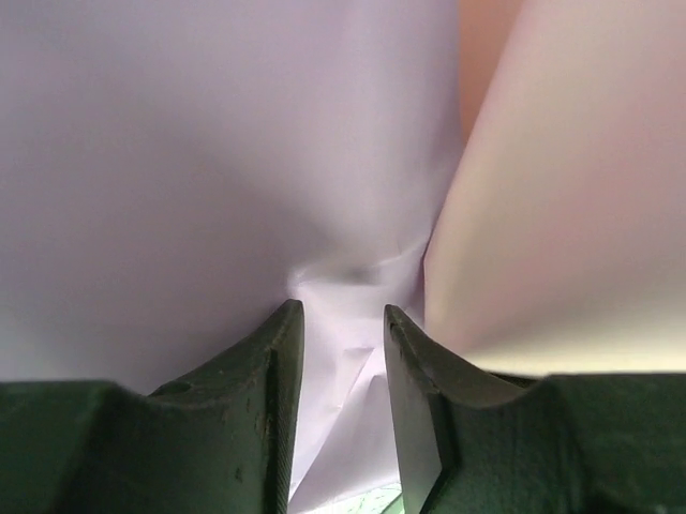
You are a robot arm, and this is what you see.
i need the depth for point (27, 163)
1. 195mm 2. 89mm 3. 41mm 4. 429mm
2
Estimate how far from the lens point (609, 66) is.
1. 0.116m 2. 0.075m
1
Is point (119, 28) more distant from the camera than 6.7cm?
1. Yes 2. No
1
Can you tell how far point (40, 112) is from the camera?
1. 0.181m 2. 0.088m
2
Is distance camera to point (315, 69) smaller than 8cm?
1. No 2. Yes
1
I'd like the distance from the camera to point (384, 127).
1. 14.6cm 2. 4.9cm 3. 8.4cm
1
